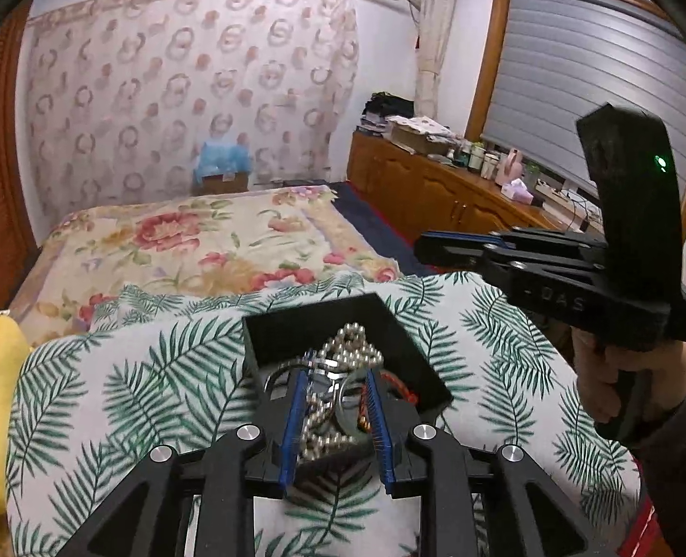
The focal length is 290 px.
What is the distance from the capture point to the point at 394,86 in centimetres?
193.4

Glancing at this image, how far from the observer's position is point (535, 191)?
4.407 feet

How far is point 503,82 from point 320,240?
64.65 inches

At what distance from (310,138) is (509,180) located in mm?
1350

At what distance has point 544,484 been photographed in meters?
0.045

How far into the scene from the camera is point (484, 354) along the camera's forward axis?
313mm

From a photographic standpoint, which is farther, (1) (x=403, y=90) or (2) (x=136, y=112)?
(1) (x=403, y=90)

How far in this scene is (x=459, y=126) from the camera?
1.718 m

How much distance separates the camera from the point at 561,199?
1221 mm

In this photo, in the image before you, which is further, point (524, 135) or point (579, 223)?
point (524, 135)

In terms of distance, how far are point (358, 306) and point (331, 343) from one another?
0.043 metres

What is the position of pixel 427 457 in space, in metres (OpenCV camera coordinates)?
(0.023, 0.046, 0.064)

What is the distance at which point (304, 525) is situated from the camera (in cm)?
14.7

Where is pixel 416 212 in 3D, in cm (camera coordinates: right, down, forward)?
(44.0, -40.1, 169.4)

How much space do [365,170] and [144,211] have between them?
5.023ft

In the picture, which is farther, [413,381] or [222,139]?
[222,139]

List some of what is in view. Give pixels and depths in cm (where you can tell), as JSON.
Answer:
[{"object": "black open box", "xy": [404, 355], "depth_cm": 24.4}, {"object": "wooden cabinet", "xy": [432, 190], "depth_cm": 155.4}, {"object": "palm-leaf cloth", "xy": [123, 389], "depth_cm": 19.6}, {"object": "silver bead necklace", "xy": [356, 346]}]

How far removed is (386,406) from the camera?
0.287ft
